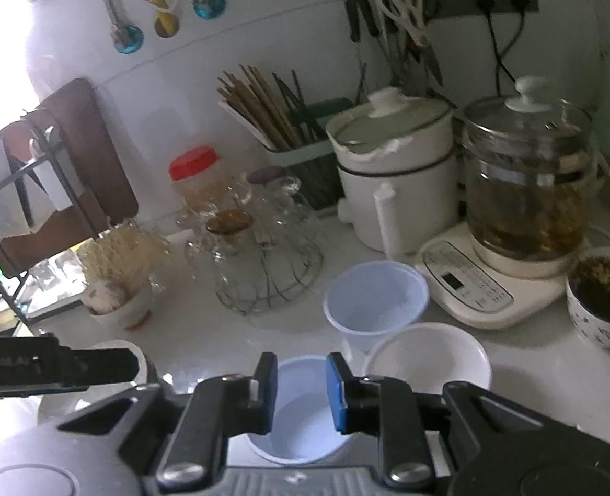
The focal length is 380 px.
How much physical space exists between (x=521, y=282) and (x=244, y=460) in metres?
0.358

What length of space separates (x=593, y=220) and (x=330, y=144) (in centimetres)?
44.2

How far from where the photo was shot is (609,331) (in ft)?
0.915

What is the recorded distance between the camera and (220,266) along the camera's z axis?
1.631 feet

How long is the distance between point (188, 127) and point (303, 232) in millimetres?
325

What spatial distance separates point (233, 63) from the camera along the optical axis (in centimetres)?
62.0

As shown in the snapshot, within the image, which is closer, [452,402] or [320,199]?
[452,402]

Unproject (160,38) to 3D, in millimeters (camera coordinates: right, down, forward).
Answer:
(-254, -374, 579)

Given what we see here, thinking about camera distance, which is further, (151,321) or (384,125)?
(151,321)

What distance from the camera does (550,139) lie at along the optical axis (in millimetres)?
304

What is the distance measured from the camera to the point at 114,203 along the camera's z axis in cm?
65.9

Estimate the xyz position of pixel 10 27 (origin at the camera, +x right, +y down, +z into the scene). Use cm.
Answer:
(-57.4, -44.4, 49.8)

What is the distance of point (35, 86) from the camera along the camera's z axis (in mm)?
579

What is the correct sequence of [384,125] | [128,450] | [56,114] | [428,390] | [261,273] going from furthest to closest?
1. [56,114]
2. [261,273]
3. [384,125]
4. [428,390]
5. [128,450]

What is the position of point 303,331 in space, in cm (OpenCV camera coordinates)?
(-0.2, 10.4, 47.6)

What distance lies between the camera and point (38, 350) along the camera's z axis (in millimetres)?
126

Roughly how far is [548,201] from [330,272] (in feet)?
1.038

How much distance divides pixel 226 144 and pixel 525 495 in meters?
0.713

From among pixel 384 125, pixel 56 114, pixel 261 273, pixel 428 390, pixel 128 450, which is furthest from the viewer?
pixel 56 114

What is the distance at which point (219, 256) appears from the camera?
494 millimetres

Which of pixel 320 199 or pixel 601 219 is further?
pixel 320 199

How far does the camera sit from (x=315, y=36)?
0.607m

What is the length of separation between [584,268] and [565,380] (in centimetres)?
13.3
